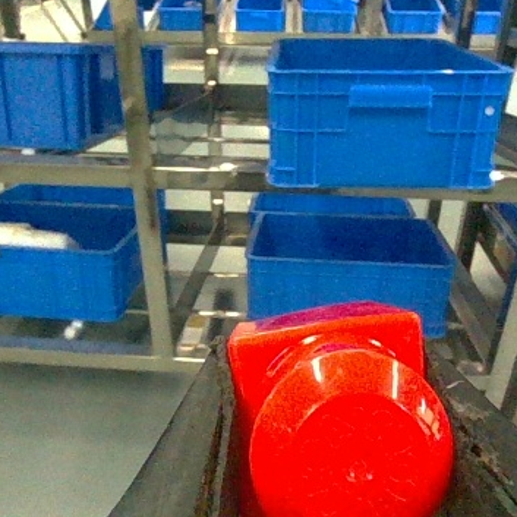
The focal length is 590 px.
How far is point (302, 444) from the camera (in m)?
0.073
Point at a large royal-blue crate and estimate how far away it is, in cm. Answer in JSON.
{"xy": [87, 283], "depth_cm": 124.4}
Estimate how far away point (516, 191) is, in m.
0.925
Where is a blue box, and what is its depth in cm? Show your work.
Position in the image: (366, 112)
Edges: (268, 112), (501, 114)
Apparent size = sqrt((501 - 268)^2 + (114 - 112)^2) = 233 px
Actual size: about 31.3 cm
Depth = focal length * actual size / apparent size = 590 * 31.3 / 233 = 79.3 cm
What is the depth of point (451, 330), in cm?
134.9
